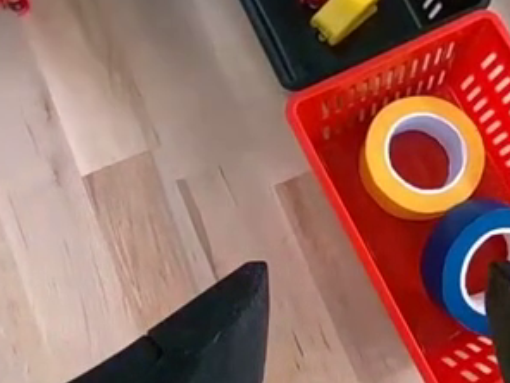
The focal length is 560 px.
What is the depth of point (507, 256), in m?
0.286
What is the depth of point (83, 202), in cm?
29.0
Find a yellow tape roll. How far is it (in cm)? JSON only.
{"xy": [419, 114], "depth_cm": 28.4}
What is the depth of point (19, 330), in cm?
27.4
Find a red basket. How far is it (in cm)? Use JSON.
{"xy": [462, 64], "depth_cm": 29.5}
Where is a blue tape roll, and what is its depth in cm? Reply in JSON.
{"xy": [481, 219], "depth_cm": 25.6}
